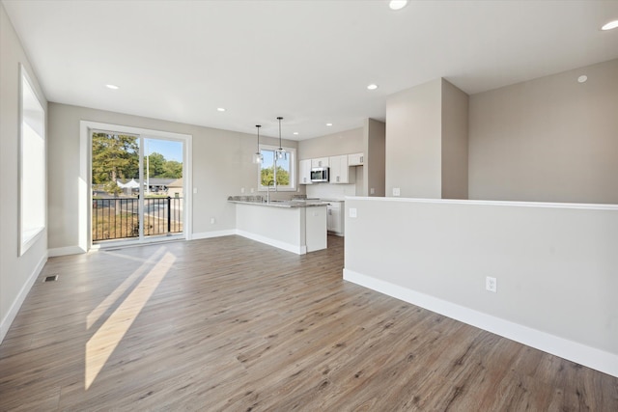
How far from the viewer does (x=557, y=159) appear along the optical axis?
3.37m

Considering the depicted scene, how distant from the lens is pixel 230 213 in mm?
6840

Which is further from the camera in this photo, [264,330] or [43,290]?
[43,290]

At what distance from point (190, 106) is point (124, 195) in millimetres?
2455

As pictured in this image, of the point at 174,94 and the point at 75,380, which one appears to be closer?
the point at 75,380

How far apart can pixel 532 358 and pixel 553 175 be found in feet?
8.51

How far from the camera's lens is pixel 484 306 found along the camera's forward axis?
2.36 meters

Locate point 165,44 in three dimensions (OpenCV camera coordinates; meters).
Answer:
(-1.49, -1.67, 2.75)

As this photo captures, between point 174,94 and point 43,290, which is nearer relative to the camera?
point 43,290

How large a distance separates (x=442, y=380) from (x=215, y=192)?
19.6 feet

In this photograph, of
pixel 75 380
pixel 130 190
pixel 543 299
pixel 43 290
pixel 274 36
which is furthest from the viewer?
pixel 130 190

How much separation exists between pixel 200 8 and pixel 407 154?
302 cm

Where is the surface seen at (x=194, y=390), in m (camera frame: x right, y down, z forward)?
(-0.69, 1.11, 1.59)

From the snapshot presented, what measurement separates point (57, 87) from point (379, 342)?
5479 mm

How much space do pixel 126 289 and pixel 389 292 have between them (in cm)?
312

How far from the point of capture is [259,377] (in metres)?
1.71

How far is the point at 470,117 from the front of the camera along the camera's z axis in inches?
162

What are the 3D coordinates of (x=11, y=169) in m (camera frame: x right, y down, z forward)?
(-2.74, -0.34, 2.44)

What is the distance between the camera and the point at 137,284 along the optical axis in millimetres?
3365

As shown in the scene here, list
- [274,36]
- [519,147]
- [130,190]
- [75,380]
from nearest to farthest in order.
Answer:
[75,380] < [274,36] < [519,147] < [130,190]

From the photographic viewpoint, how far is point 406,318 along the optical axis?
2504mm

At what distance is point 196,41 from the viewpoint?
2701 mm

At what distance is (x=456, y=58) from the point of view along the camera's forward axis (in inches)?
118
